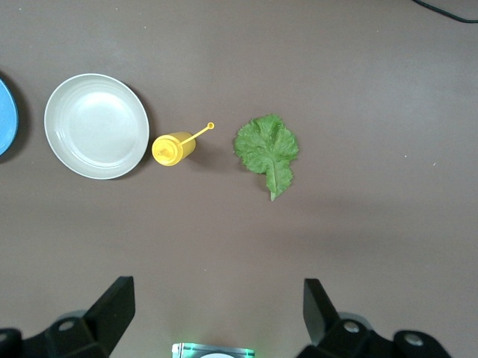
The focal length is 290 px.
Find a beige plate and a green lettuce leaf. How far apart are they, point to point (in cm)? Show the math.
Beige plate: pixel (95, 125), depth ≈ 56.3 cm
Green lettuce leaf: pixel (268, 149), depth ≈ 57.0 cm
Difference across the image ≈ 34.2 cm
Depth difference = 57.0 − 56.3 = 0.7 cm
Distance = √(difference across the image² + depth difference²) = √(34.2² + 0.7²) = 34.2 cm
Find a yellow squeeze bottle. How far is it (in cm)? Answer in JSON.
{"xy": [173, 148], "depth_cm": 43.0}
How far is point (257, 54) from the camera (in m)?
0.544
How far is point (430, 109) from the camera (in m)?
0.568
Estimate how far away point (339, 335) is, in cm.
10.0
